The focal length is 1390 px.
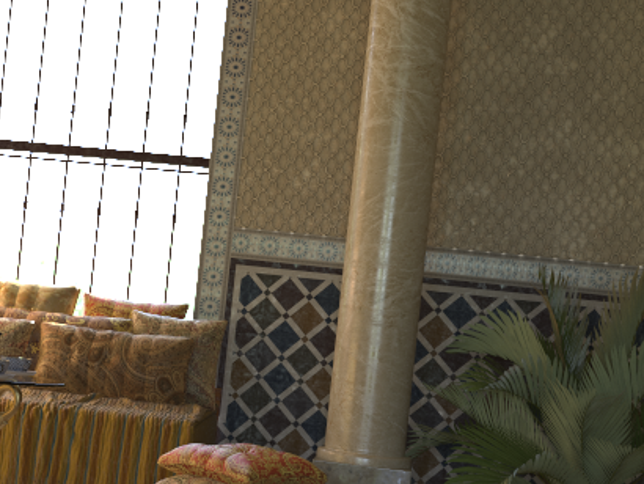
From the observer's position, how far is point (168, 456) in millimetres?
8655

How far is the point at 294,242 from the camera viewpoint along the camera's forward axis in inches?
427

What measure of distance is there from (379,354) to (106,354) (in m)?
2.00

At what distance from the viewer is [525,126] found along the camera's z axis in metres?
10.8

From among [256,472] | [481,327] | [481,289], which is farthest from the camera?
[481,289]

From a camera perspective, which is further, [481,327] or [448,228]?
[448,228]

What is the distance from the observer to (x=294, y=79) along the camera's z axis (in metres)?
10.9

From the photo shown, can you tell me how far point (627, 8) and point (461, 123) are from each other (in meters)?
1.50

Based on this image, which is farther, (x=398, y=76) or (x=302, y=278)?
(x=302, y=278)

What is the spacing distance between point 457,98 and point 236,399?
2883 mm

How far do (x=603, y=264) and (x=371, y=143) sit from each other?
2.09 m

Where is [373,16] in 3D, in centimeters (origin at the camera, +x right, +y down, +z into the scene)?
(36, -162, 1018)

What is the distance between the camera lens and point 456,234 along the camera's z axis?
425 inches

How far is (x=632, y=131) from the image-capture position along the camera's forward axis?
424 inches

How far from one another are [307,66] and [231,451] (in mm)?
3640

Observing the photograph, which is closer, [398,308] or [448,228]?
[398,308]

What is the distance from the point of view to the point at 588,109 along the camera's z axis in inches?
425

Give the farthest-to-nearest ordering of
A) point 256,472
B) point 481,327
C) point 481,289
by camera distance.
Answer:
point 481,289 > point 481,327 > point 256,472

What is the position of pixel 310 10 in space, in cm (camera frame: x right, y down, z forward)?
(-10, -181, 1098)

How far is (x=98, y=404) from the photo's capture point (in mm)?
9796

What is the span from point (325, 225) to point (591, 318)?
2.12 meters

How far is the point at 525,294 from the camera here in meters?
10.7

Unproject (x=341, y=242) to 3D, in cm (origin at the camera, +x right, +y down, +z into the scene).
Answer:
(15, 1, 1083)
